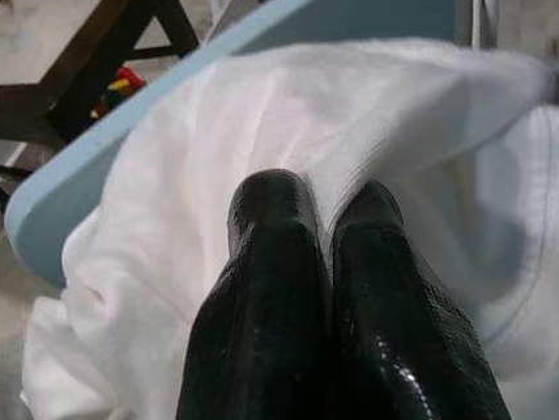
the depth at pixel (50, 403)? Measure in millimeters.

151

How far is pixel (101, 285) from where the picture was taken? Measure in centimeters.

11.8

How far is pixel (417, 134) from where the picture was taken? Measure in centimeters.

10.9

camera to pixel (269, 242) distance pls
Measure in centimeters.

7.0

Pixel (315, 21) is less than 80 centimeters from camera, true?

Yes

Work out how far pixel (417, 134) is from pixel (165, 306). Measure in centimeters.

6.5

